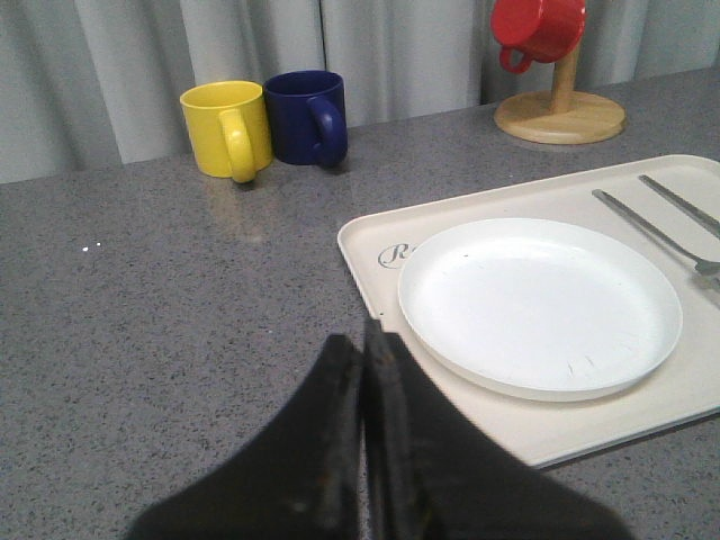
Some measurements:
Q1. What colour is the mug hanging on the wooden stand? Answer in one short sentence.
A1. The mug on the wooden stand is red.

Q2. What is the true 3D distance from the plate @ (540, 305) to the tray @ (371, 241)? In mm, please. Format: JSON
A2. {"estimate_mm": 154}

Q3. How far off is the tray @ (371, 241) from whoever took this picture? In mm, please. Format: JSON
A3. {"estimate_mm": 481}

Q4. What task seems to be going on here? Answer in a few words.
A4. Hanging mugs on a stand

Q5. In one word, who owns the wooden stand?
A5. Unknown

Q6. For this image, determine the depth of the plate @ (540, 305). In mm, please. Format: JSON
A6. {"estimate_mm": 396}

Q7. i need the depth for the spot at pixel (701, 282)
In mm, please. Format: JSON
A7. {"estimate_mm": 406}

